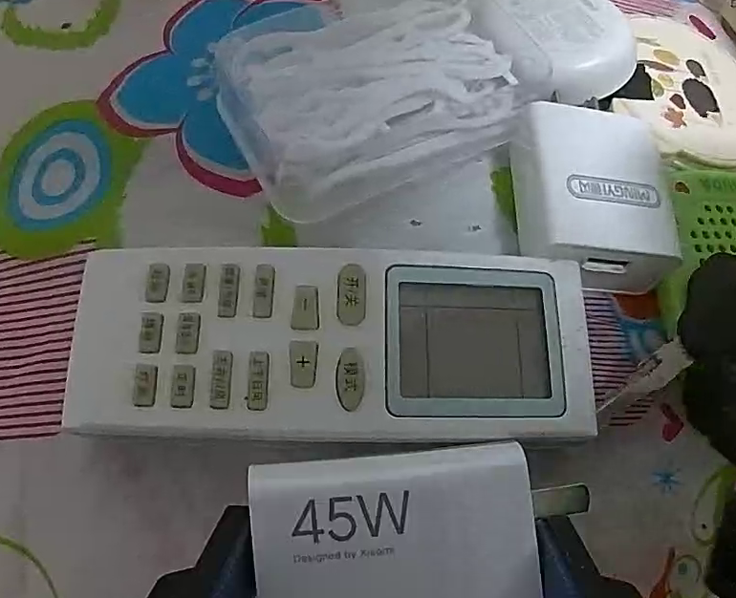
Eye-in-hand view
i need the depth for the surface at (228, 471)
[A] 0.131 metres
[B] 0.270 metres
[A] 0.131 metres
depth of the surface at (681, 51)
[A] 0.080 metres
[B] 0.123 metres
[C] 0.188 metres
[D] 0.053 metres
[C] 0.188 metres
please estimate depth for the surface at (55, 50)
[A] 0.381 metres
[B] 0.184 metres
[B] 0.184 metres
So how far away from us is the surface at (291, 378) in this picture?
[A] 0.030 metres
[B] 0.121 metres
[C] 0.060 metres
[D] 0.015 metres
[B] 0.121 metres
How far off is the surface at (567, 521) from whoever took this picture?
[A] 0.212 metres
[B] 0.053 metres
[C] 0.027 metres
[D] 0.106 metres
[D] 0.106 metres
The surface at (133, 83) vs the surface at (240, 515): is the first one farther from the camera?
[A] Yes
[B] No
[A] Yes
